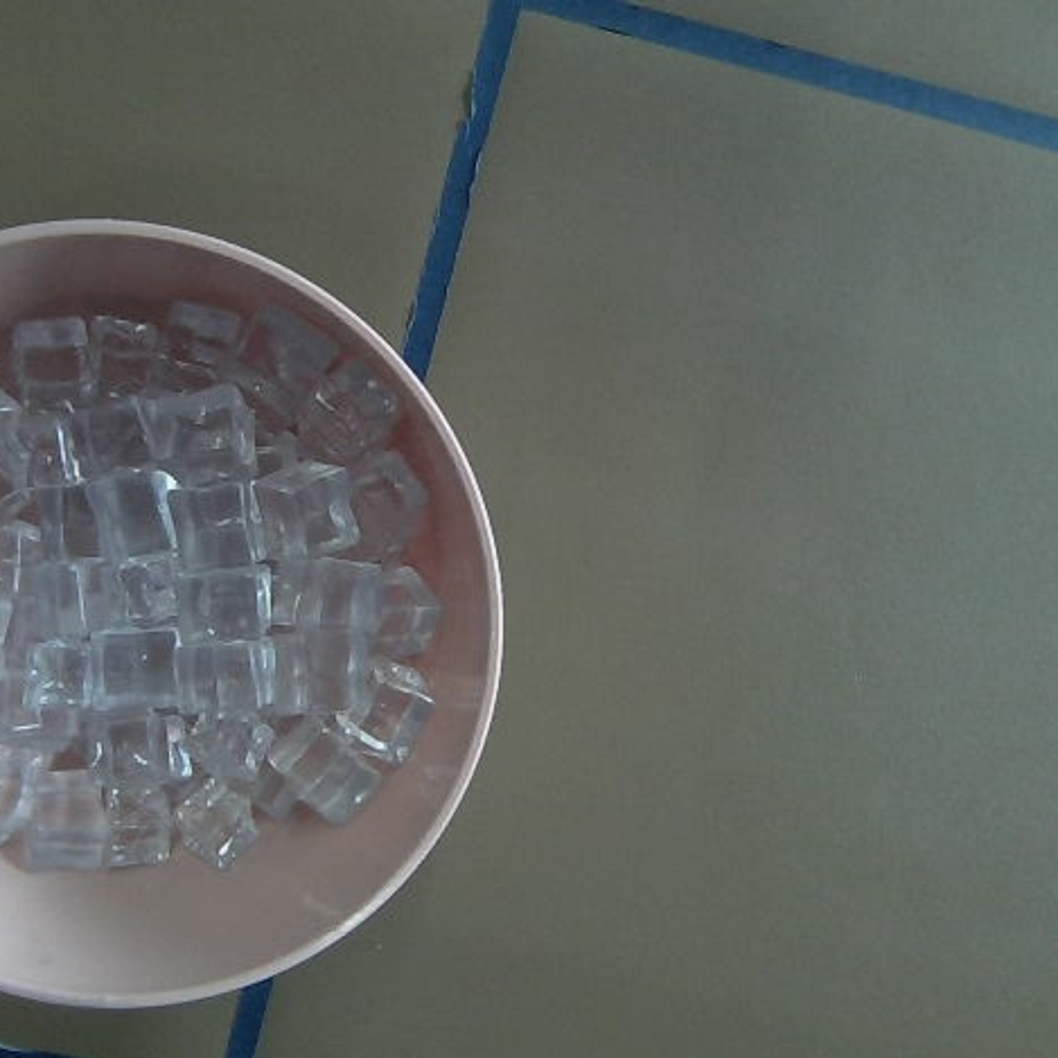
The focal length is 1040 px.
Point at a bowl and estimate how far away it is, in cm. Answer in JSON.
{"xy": [181, 930], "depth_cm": 30.5}
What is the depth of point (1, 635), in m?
0.304
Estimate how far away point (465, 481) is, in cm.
26.1
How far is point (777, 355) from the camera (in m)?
0.353
